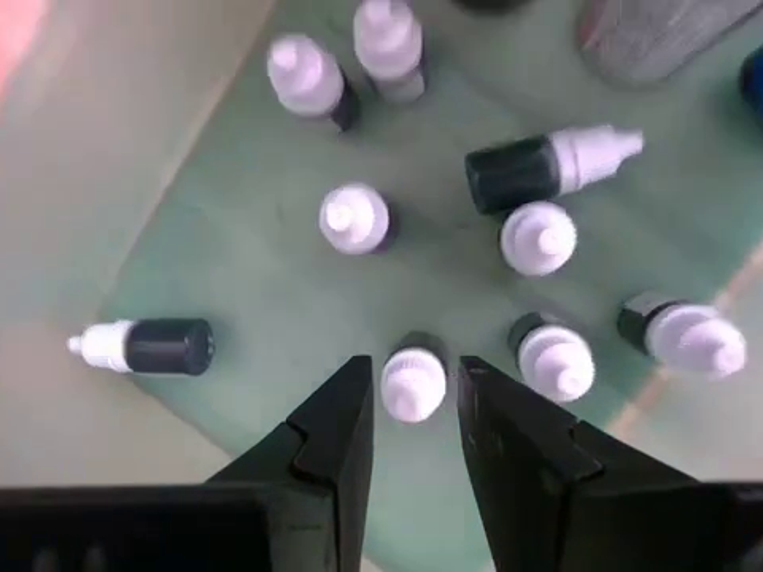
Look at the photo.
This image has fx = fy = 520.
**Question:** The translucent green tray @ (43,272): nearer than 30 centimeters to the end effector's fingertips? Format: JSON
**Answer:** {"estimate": true}

